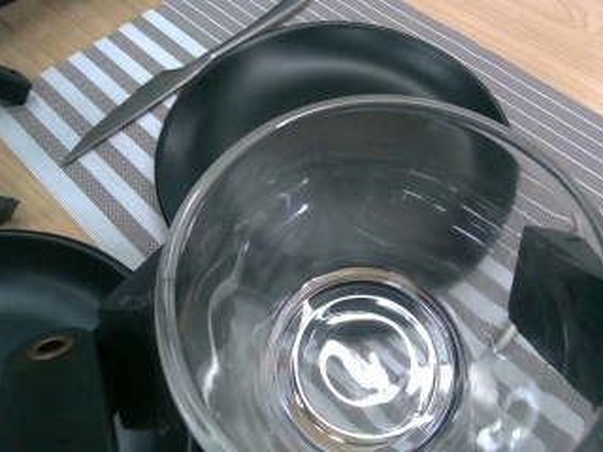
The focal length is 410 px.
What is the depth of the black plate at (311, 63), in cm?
26.3
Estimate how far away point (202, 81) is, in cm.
26.5
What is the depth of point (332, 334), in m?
0.122
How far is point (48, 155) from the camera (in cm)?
26.9
